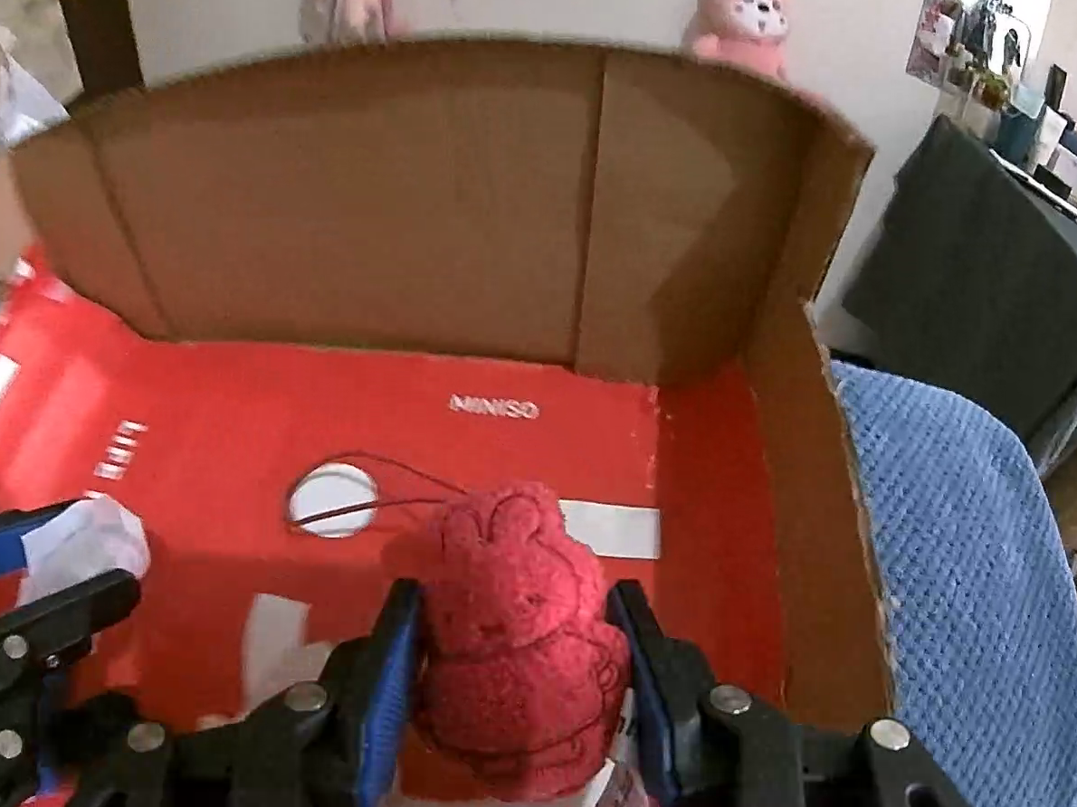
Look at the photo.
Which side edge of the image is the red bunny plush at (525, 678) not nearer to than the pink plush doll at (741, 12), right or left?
right
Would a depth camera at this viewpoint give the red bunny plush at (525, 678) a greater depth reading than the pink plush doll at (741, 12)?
no
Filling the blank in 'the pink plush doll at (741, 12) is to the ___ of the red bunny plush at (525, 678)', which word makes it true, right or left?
right
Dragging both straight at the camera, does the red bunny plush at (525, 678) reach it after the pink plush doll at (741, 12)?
no
